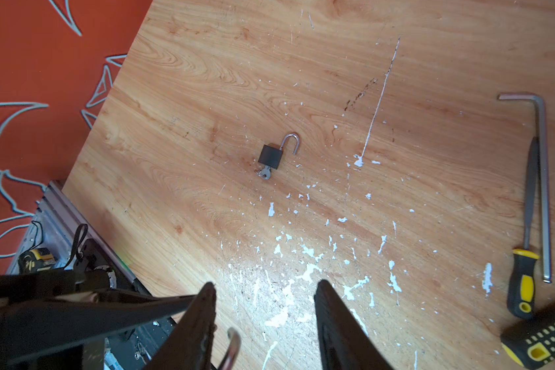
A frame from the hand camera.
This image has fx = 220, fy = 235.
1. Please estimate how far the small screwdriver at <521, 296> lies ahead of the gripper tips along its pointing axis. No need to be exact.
3 inches.
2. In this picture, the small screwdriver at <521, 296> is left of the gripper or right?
Right.
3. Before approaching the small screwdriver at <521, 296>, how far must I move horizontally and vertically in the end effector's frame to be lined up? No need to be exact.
10 inches to the right; 5 inches down.
